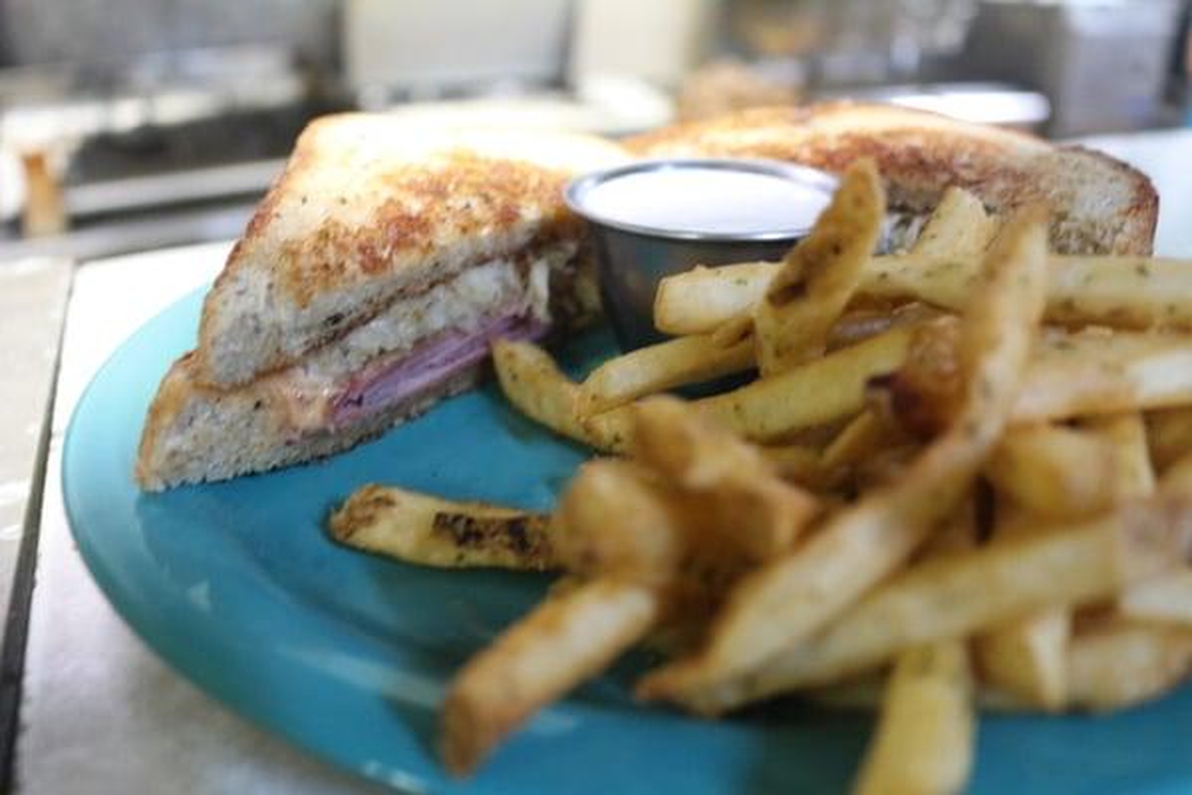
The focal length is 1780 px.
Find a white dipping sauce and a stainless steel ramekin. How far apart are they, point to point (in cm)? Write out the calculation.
White dipping sauce: at (708, 201), depth ≈ 41.2 cm
Stainless steel ramekin: at (674, 247), depth ≈ 38.3 cm
Difference in the image plane ≈ 1.6 cm
Depth difference = 41.2 − 38.3 = 2.9 cm
Straight-line distance = √(difference in the image plane² + depth difference²) = √(1.6² + 2.9²) = 3.3 cm
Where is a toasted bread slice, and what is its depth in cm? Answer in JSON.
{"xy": [936, 163], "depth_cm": 43.3}
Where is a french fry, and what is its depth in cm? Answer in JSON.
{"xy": [889, 507], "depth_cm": 26.9}
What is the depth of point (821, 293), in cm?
30.8
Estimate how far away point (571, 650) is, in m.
0.27
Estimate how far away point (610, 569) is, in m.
0.27
